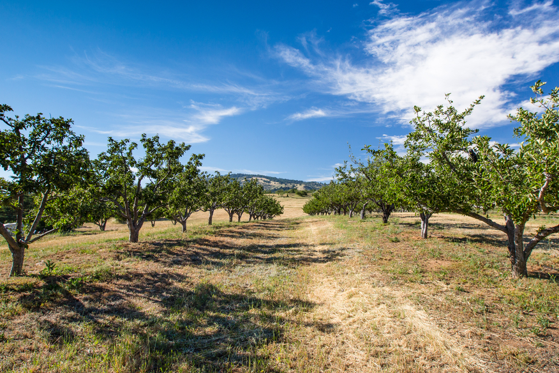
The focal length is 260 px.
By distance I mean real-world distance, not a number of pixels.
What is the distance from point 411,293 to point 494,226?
21.0 feet

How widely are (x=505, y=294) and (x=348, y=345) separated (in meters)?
7.72

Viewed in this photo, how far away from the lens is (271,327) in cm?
934

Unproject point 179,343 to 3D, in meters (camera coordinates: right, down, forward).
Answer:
(-2.96, 4.79, 8.70)

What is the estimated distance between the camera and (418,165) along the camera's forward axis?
51.7 ft

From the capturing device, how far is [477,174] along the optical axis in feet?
38.5

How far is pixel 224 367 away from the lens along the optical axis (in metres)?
7.40

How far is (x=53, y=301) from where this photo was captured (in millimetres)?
11690

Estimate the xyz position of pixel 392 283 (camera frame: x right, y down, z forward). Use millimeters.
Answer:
(5622, 4673, 12673)

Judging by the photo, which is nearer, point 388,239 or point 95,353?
point 95,353

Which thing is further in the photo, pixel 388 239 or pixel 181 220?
pixel 181 220

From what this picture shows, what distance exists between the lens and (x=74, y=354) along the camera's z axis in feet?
26.7

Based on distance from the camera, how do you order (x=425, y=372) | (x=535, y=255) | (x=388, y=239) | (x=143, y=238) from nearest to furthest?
(x=425, y=372) < (x=535, y=255) < (x=388, y=239) < (x=143, y=238)

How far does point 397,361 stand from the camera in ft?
23.0

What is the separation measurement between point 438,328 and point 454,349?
1190 millimetres

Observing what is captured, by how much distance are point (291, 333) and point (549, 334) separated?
7.80m

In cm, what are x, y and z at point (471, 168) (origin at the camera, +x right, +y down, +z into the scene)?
(973, -89, 1241)

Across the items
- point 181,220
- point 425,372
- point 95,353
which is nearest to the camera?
point 425,372

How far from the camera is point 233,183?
56.4 m

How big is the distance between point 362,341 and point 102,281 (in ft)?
42.5

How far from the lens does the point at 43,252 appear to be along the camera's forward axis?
70.7ft

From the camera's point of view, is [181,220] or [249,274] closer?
[249,274]

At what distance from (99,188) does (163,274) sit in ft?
20.1
